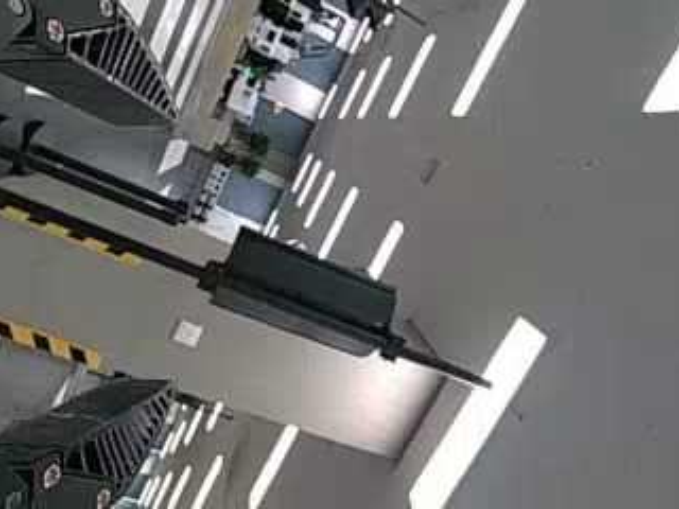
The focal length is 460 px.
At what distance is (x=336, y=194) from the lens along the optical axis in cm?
765.7

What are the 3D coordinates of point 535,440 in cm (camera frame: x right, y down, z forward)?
(86.4, 81.8, 200.3)

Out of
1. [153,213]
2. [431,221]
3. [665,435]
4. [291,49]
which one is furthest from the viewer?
[291,49]

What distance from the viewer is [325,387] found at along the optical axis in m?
2.654

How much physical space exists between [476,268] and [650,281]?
1240mm

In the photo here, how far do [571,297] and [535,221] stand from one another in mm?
626

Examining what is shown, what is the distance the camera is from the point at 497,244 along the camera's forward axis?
9.481 ft

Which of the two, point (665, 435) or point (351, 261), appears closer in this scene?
point (665, 435)

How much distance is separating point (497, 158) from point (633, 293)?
1695 mm

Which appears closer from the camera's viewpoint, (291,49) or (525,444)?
(525,444)

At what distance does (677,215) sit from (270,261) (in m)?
1.636

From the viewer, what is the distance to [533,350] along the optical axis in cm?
222.4

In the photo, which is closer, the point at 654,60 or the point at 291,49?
the point at 654,60

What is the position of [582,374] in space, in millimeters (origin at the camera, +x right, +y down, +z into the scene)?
(1028, 508, 1923)

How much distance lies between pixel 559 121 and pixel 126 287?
104.79 inches

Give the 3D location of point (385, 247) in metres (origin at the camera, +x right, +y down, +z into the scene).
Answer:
(0.459, -0.076, 4.625)

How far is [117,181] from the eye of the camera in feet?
8.231

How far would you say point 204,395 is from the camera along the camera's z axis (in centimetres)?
255.4

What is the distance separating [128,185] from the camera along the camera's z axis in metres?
2.521

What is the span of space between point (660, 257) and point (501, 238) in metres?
1.105

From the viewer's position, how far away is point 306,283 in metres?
1.806

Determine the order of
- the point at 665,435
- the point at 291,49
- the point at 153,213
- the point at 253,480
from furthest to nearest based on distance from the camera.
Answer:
the point at 291,49
the point at 253,480
the point at 153,213
the point at 665,435

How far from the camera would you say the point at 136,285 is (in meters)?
2.324
